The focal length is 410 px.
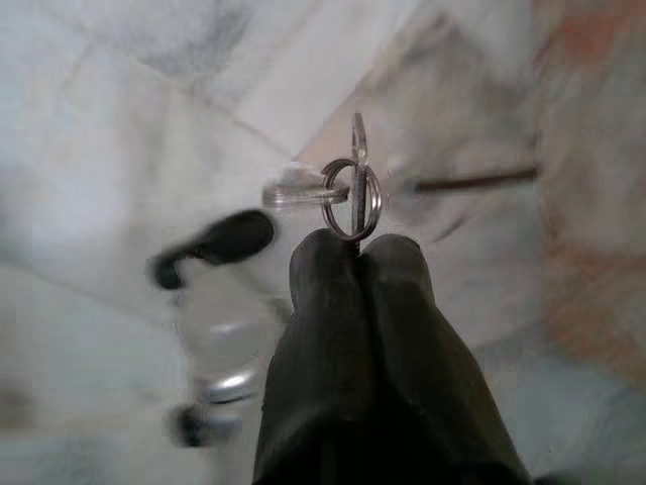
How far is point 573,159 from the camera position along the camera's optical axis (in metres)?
0.439

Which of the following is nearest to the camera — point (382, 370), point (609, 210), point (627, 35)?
point (382, 370)

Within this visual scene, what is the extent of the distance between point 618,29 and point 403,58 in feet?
0.991

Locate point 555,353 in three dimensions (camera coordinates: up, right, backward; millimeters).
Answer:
(-237, 494, -867)

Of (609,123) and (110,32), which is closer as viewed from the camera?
(609,123)

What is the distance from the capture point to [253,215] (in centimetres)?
60.8

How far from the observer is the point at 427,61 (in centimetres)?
62.5

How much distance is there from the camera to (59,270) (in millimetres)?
576

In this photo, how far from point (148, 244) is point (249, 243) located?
0.148 meters

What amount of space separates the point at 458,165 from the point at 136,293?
1.795 ft

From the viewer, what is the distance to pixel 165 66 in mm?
553

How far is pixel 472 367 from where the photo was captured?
6.4cm

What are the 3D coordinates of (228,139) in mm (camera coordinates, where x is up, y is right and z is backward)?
(148, -138, -592)

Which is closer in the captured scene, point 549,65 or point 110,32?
point 549,65

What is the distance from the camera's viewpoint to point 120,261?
59.1 centimetres

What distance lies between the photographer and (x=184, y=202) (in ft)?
1.963

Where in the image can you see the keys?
(302, 190)

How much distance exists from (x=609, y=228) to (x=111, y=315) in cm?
64.8

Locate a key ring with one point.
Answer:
(351,199)
